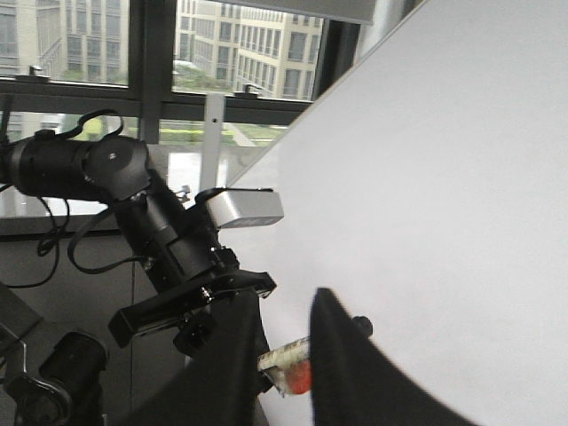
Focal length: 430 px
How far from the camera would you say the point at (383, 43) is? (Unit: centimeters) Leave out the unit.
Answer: 88.7
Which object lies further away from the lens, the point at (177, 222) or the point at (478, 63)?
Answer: point at (478, 63)
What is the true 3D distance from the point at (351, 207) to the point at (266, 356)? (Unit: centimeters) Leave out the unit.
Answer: 36.1
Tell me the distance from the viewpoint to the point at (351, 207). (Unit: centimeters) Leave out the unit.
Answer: 64.4
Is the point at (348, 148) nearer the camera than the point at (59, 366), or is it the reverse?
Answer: point at (59, 366)
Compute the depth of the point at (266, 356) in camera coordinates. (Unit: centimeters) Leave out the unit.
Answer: 31.7
